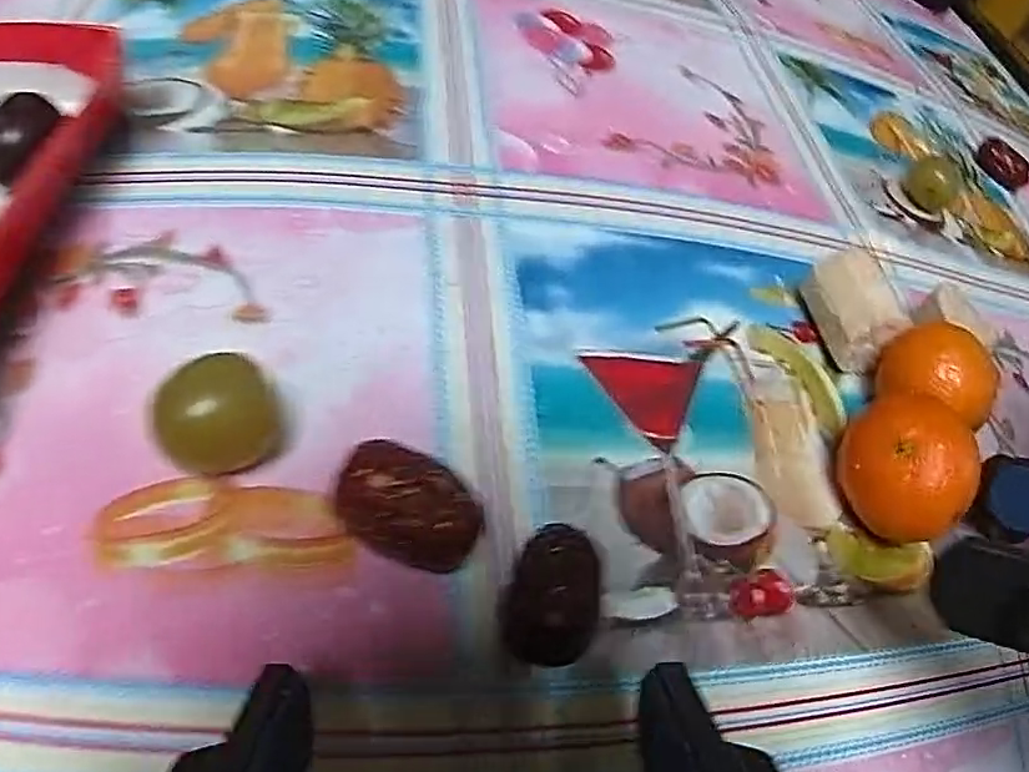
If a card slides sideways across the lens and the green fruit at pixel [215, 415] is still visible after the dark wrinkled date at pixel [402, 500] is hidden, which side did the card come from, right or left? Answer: Right
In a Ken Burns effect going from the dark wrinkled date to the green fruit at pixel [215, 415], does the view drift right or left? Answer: Left
